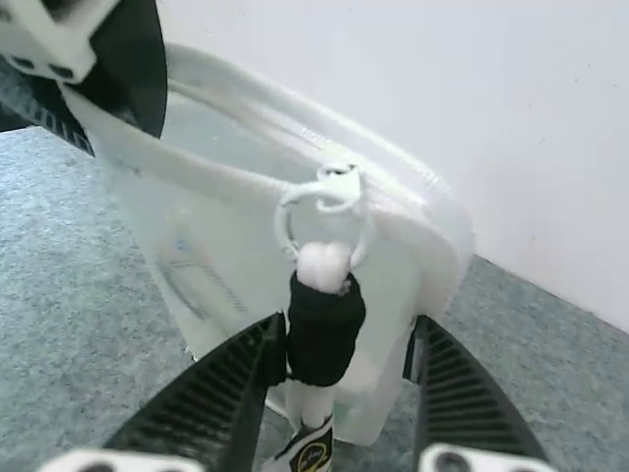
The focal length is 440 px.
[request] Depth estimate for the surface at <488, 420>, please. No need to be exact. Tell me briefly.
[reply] 3 inches from the camera.
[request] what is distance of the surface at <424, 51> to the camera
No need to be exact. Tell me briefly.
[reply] Approximately 17 inches.
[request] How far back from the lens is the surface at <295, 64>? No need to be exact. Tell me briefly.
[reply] About 21 inches.
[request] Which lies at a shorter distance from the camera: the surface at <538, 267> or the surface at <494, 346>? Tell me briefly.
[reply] It's the surface at <494, 346>.
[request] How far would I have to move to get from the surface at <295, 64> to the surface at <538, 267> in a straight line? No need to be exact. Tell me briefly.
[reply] Roughly 14 inches in a straight line.
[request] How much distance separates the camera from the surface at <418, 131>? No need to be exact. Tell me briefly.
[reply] Roughly 18 inches.
